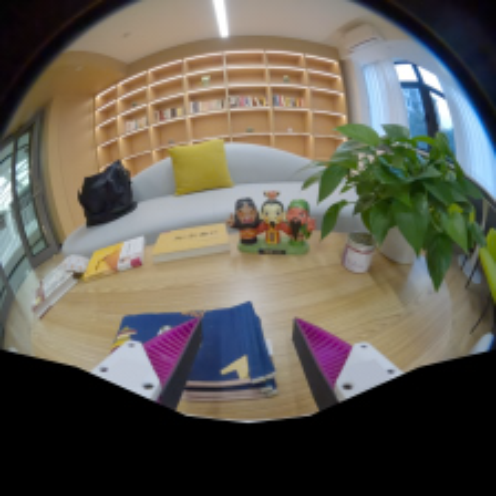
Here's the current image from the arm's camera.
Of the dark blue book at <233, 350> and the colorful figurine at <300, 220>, the dark blue book is less tall.
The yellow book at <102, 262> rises 0.021 m from the table.
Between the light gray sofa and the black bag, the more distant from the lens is the light gray sofa.
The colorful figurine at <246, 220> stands 0.116 m high.
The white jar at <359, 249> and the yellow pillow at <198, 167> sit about 1.166 m from each other.
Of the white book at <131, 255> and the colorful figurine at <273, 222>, the colorful figurine is taller.
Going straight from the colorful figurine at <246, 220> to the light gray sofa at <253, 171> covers 1.035 m.
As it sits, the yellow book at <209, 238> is 0.026 m tall.
